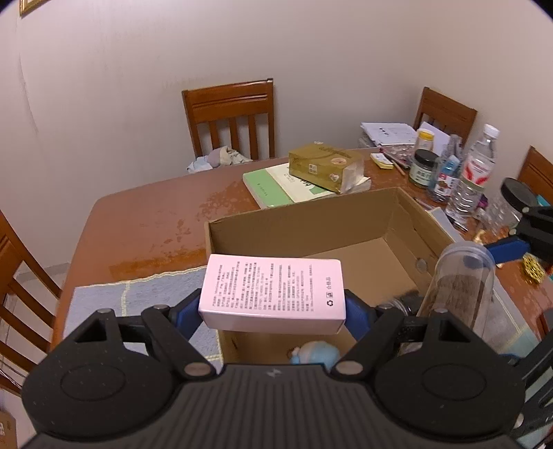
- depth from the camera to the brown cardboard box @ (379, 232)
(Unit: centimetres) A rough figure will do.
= 41
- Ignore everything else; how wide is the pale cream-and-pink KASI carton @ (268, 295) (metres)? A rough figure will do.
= 0.04
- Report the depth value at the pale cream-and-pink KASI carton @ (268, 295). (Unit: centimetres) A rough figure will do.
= 13
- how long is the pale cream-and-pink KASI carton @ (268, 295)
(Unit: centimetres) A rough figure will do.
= 8
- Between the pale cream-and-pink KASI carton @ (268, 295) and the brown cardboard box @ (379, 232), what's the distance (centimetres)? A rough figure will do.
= 34
